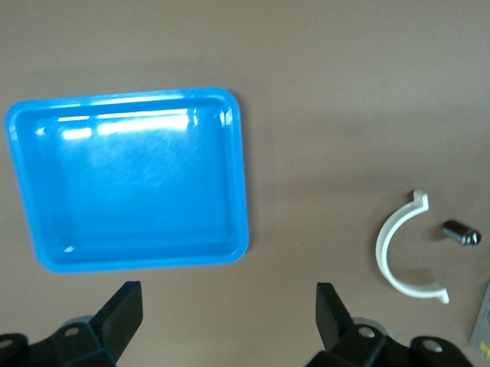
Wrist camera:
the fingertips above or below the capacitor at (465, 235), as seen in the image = below
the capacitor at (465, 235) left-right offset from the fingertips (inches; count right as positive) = 13
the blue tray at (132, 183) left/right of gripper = left
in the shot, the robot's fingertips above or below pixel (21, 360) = above
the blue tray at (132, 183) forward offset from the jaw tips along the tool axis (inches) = 12
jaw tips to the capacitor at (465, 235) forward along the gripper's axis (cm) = 28
